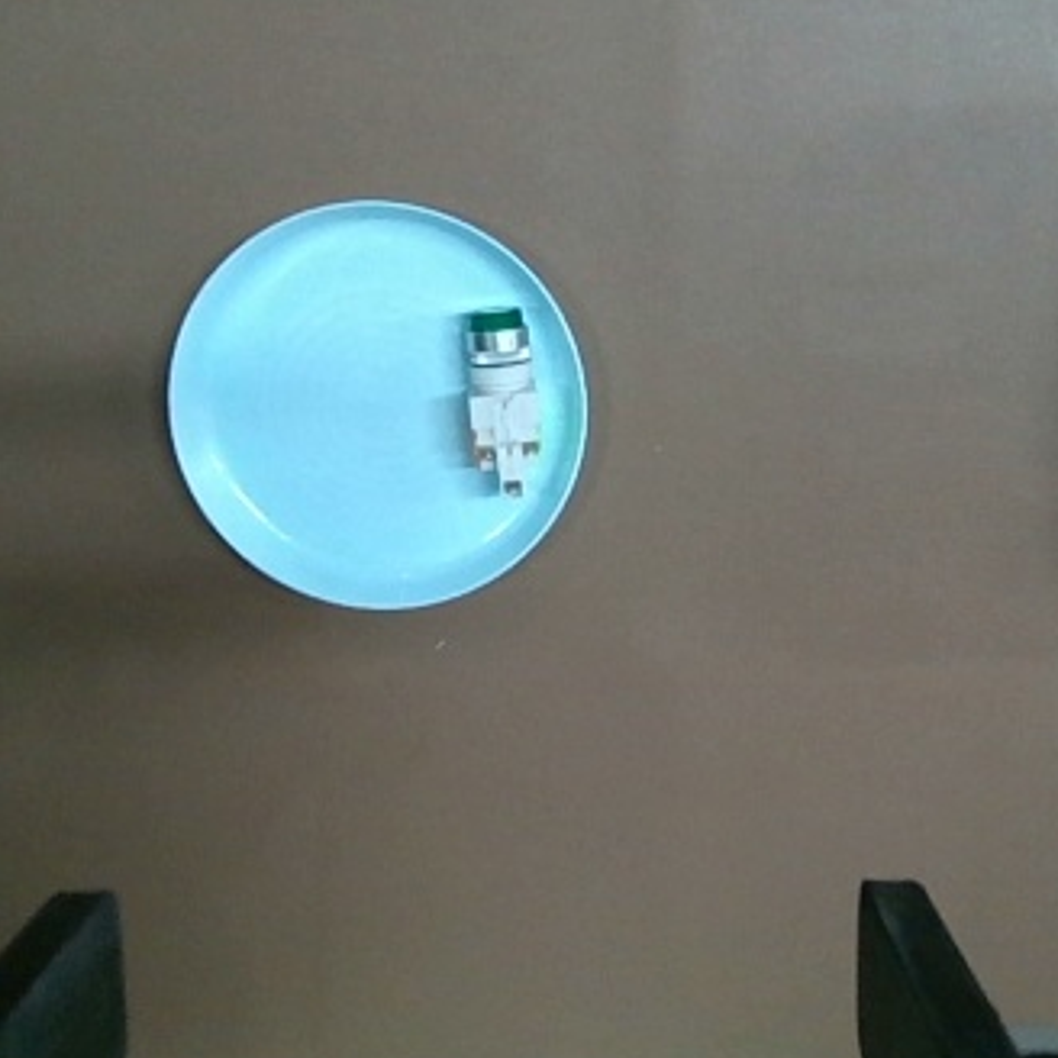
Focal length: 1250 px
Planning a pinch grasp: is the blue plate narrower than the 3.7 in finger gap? no
